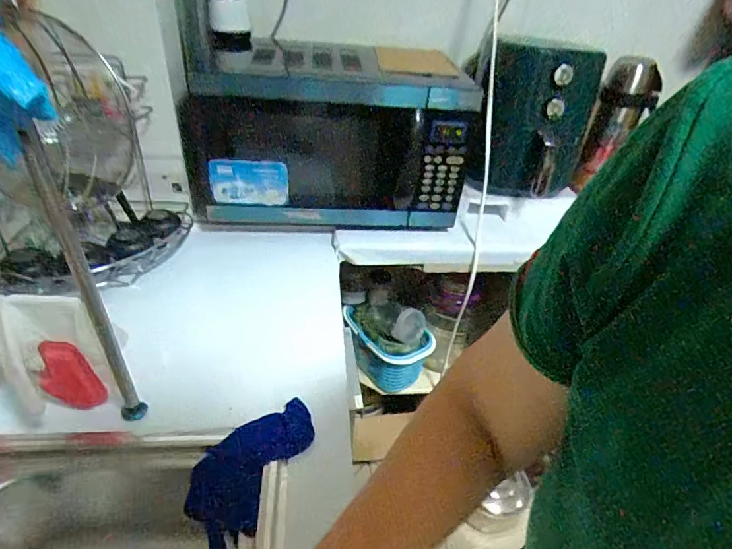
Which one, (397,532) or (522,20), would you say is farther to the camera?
(522,20)

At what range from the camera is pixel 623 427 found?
0.219m

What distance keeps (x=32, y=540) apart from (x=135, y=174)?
608 mm

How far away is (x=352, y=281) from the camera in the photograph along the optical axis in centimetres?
116.3

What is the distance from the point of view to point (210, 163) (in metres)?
0.839

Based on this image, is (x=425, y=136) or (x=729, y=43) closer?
(x=425, y=136)

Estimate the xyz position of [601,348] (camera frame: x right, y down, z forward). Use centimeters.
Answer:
(12.1, 3.8, 23.1)

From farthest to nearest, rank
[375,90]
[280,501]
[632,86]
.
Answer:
[632,86] → [375,90] → [280,501]

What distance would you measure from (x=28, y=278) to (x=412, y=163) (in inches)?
26.35

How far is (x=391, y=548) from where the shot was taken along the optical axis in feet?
1.126

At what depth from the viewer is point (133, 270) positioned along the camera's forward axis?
79.7 centimetres

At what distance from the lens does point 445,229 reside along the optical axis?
0.957 meters

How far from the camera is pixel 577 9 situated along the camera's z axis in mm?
987

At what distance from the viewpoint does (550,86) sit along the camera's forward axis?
0.856 m

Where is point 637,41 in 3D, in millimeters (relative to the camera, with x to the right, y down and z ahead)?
(620, -532, 1028)

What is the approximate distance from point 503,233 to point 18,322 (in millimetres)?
882

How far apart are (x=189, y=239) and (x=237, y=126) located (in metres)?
0.243

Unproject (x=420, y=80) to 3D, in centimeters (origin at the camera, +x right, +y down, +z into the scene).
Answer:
(9.6, -34.0, 78.5)

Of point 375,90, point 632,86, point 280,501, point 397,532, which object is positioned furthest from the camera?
point 632,86

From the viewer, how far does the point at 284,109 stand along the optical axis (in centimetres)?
80.7

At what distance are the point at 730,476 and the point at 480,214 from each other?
829 millimetres

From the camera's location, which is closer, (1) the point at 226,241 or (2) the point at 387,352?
(1) the point at 226,241

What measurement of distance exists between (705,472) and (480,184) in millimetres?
796
